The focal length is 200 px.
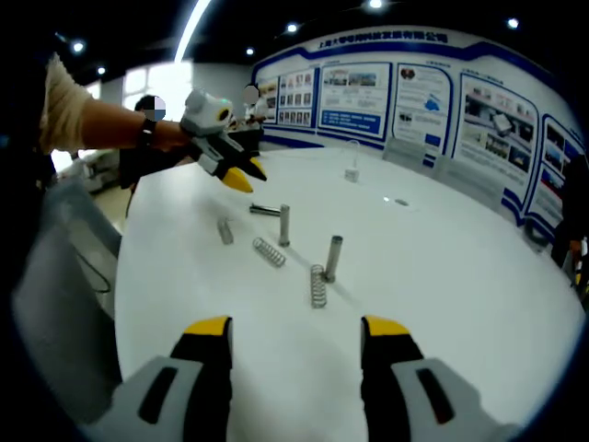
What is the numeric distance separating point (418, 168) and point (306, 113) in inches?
82.09

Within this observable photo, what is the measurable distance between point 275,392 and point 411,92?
2.423m

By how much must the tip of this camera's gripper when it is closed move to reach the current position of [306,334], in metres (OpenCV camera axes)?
(0.004, 0.034, 0.030)

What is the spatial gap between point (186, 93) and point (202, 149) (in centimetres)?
457.5

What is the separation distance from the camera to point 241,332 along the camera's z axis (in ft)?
0.495

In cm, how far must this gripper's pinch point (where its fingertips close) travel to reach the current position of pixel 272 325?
5.3

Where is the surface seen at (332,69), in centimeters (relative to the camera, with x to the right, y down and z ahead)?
(50.4, -228.4, 207.5)

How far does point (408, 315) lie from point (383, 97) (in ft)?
7.974

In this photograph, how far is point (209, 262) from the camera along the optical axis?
224 millimetres

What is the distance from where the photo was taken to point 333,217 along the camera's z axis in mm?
347

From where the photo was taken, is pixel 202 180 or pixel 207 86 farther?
pixel 207 86

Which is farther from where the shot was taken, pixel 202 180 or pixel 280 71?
pixel 280 71

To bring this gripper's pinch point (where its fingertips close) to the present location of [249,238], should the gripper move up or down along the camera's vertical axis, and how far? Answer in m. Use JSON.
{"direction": "up", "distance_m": 0.046}

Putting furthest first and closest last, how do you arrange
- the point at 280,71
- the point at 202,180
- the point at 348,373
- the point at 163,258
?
1. the point at 280,71
2. the point at 202,180
3. the point at 163,258
4. the point at 348,373

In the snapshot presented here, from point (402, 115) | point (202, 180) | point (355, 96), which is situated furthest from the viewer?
point (355, 96)

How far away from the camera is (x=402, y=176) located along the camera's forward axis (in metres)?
0.717

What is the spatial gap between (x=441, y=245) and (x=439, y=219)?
5.38 inches

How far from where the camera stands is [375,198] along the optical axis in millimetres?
453

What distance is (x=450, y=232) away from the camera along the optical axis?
1.100 feet

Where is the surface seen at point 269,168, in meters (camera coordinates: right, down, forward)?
(-0.094, -0.198, 0.617)

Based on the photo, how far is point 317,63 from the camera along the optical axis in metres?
2.229

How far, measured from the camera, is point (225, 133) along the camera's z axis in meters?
0.305

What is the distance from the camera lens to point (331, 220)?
0.336m

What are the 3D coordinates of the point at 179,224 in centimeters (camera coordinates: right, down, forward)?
(-20.6, -0.6, 29.5)

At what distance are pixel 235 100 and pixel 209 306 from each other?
16.477 feet

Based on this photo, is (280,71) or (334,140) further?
(280,71)

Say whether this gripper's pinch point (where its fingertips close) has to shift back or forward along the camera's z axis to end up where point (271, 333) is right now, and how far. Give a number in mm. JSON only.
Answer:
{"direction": "forward", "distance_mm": 28}
